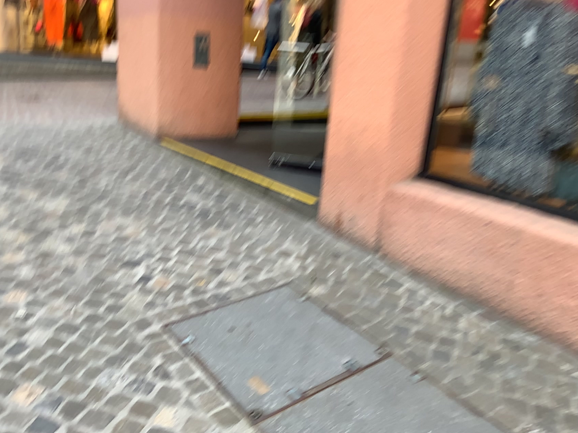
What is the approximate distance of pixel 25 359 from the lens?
2080 millimetres

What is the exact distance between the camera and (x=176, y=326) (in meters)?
2.35

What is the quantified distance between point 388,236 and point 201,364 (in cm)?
143

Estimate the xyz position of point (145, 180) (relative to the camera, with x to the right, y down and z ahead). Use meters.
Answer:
(-1.07, -0.27, 4.02)

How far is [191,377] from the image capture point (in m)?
2.05

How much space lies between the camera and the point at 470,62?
121 inches

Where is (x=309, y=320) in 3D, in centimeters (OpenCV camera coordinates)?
(9, 47, 245)

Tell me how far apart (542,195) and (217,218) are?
1.94 meters

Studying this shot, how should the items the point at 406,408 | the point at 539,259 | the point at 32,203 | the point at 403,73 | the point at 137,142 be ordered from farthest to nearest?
the point at 137,142
the point at 32,203
the point at 403,73
the point at 539,259
the point at 406,408

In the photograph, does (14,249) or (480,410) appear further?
(14,249)

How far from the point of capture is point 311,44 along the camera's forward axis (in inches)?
160

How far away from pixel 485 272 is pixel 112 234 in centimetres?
206

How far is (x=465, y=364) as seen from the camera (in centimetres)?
223

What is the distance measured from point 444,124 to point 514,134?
1.24 ft

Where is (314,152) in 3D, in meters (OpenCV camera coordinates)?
(0.21, -0.53, 4.47)

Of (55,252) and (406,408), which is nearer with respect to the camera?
(406,408)

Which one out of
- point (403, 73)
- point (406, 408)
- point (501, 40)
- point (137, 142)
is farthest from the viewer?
point (137, 142)

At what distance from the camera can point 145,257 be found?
2.92 metres

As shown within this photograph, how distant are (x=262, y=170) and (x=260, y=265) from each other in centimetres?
143

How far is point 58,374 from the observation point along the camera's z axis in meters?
2.01

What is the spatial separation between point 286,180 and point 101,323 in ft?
6.56

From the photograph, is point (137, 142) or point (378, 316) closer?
point (378, 316)

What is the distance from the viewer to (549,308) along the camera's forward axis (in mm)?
2441
